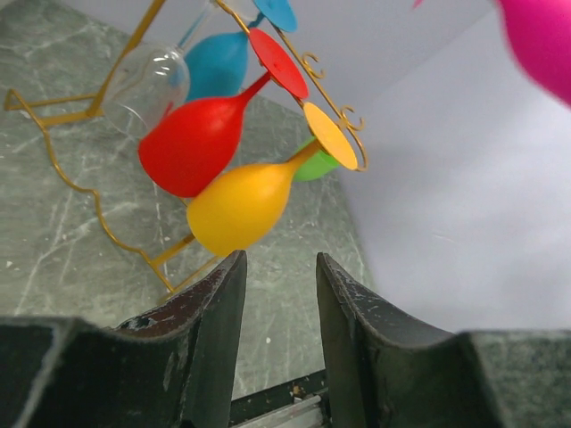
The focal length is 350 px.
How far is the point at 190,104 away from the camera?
0.335m

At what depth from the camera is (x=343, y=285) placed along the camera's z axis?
0.332ft

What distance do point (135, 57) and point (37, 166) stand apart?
0.245m

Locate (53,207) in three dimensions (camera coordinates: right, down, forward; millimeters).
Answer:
(-302, -12, 452)

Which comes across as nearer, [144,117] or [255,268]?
[144,117]

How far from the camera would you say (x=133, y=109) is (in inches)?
13.53

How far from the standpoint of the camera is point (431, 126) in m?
0.922

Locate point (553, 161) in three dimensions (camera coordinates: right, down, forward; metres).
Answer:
(0.569, -0.115, 0.730)

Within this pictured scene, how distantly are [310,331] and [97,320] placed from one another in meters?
0.391

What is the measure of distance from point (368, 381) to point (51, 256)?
0.470 metres

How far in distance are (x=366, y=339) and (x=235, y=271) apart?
0.071 m

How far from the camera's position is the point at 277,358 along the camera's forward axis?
59.7 centimetres

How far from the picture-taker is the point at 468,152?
84.9cm

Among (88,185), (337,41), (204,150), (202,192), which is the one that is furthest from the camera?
(337,41)

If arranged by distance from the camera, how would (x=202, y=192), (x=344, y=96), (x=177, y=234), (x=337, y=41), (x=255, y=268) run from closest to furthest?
(x=202, y=192) < (x=177, y=234) < (x=255, y=268) < (x=337, y=41) < (x=344, y=96)

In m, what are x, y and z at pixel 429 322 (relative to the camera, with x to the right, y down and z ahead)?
(0.365, 0.268, 0.875)

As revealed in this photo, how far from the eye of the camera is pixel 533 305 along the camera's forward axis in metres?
0.731

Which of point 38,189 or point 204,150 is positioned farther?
point 38,189

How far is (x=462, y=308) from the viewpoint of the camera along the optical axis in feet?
2.706

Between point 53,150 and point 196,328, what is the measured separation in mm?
527

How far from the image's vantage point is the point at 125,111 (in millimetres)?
348

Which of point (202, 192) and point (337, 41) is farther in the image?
point (337, 41)
